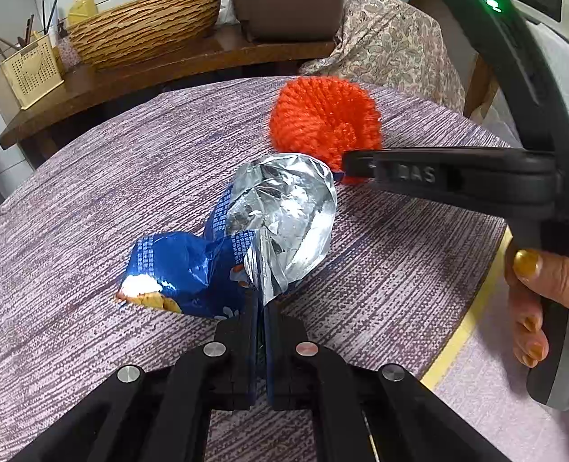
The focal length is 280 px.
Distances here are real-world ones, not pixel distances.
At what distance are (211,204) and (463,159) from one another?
0.159 m

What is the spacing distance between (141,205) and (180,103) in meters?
0.159

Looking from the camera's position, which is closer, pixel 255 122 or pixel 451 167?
pixel 451 167

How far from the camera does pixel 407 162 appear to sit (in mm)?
94

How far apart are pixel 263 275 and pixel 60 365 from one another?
14.3cm

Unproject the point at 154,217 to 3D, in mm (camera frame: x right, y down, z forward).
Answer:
(-92, -10, 181)

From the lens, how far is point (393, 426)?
0.050 metres

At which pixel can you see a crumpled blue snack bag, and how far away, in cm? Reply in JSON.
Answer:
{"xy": [282, 216], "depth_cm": 12.1}

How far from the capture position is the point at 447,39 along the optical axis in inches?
29.68

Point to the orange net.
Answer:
(323, 122)

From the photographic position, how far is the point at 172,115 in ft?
0.864

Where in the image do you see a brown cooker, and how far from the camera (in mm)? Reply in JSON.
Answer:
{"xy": [287, 1], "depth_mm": 373}

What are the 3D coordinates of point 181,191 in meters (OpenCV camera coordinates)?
(-0.077, -0.030, 0.196)

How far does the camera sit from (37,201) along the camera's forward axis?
0.622 feet

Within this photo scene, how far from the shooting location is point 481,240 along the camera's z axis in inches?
6.92

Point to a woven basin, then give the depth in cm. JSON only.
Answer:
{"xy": [147, 28], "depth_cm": 36.8}

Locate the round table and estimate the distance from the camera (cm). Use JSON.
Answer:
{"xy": [80, 194], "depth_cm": 19.4}

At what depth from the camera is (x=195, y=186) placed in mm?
200

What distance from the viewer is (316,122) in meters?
0.166

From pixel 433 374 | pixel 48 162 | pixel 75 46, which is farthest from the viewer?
pixel 75 46

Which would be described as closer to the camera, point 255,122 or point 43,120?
point 255,122

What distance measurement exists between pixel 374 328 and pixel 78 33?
677 millimetres

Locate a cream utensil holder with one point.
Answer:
(33, 70)
